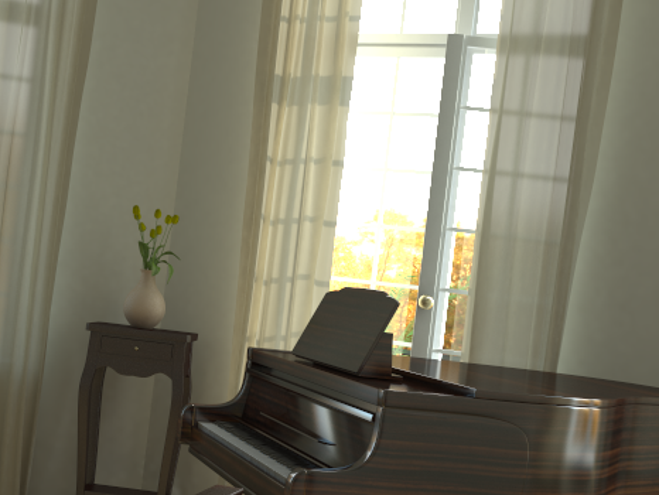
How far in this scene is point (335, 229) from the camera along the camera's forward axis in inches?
236

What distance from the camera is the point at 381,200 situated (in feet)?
21.1

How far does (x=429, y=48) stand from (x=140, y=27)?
4.95 ft

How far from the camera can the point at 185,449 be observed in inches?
255

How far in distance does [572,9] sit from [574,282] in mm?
1205

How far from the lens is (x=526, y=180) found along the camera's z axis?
5.61 meters

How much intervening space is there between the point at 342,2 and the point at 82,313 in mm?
2071

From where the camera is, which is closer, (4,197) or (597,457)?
(597,457)

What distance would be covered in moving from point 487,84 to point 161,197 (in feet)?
5.93

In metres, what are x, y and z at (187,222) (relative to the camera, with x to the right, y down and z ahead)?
(-0.75, -0.13, 6.58)

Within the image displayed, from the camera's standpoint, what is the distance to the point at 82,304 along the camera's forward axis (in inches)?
255

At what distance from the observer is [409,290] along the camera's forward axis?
6339 mm

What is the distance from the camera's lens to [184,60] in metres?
6.63

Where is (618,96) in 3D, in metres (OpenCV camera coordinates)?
(1.27, -0.66, 5.64)

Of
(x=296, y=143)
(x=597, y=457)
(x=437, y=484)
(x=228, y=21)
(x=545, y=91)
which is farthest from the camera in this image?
(x=228, y=21)

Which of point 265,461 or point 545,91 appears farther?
point 545,91

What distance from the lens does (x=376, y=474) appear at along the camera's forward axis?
3565 mm

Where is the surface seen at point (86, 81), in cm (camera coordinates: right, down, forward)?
(-126, -86, 647)

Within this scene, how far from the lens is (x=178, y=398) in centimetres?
606

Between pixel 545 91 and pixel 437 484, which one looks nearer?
pixel 437 484

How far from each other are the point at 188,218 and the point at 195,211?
0.18 ft

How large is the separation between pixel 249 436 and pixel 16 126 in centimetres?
244

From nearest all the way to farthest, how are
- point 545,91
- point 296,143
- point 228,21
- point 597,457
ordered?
1. point 597,457
2. point 545,91
3. point 296,143
4. point 228,21
